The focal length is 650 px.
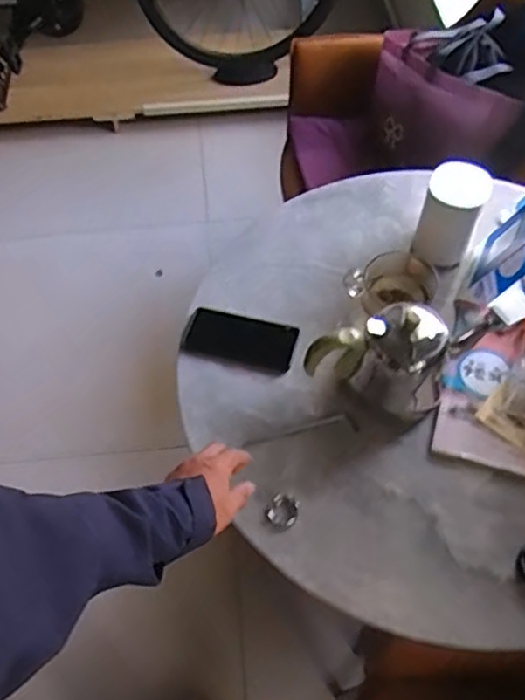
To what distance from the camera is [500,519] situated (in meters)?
0.823

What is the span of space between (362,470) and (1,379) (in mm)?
1560

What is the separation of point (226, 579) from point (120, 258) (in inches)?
41.87

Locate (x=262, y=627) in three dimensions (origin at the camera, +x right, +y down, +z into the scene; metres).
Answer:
(0.000, 0.619, 1.420)

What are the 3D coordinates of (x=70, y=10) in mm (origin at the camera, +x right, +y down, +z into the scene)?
(-588, -1036, 2015)

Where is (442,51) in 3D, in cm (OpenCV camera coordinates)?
(34.1, -56.6, 128.0)

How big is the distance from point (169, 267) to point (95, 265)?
0.787 ft

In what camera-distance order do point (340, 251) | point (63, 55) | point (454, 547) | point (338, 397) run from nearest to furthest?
1. point (454, 547)
2. point (338, 397)
3. point (340, 251)
4. point (63, 55)

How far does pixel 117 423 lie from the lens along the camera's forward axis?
210.3 cm

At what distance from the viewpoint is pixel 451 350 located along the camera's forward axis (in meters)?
0.839

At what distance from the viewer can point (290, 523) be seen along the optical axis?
825 mm

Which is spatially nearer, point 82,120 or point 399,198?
point 399,198

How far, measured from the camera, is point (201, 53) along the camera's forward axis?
216.2 cm

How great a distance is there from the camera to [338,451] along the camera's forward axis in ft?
2.881

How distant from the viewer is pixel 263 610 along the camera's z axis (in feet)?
4.724

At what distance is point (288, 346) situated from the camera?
957mm

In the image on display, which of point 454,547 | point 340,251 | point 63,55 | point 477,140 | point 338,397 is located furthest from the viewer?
point 63,55

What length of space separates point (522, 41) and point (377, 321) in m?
0.819

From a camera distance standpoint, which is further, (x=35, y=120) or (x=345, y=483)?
(x=35, y=120)

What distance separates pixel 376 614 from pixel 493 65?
1.035 m

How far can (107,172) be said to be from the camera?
2.194m

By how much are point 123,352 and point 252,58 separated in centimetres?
104.1

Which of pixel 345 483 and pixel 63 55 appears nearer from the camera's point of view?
pixel 345 483
